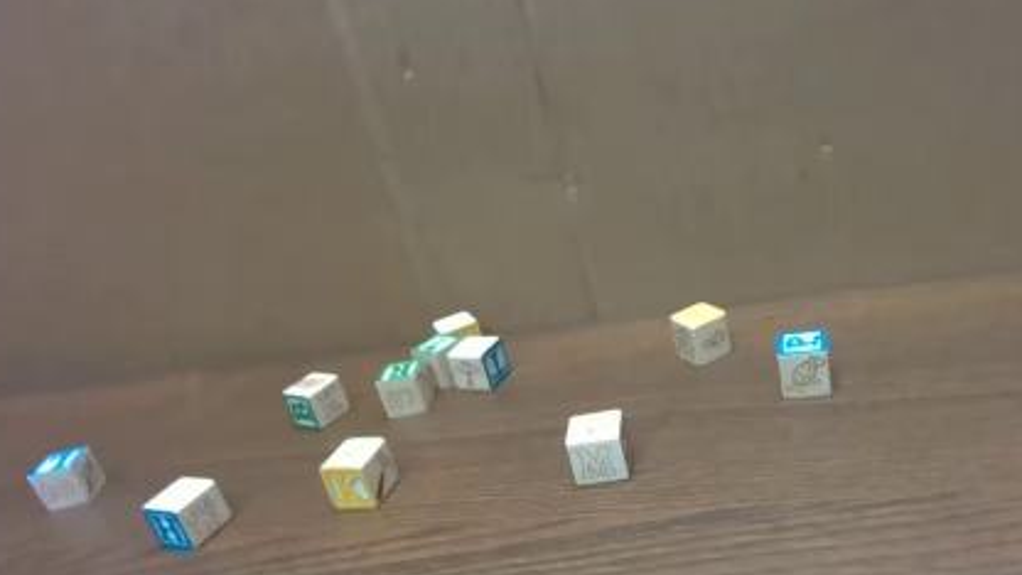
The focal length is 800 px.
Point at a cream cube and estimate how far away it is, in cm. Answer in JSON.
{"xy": [185, 512], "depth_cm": 46.6}
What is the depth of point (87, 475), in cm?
56.1
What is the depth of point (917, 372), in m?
0.49
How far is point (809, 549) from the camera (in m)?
0.37
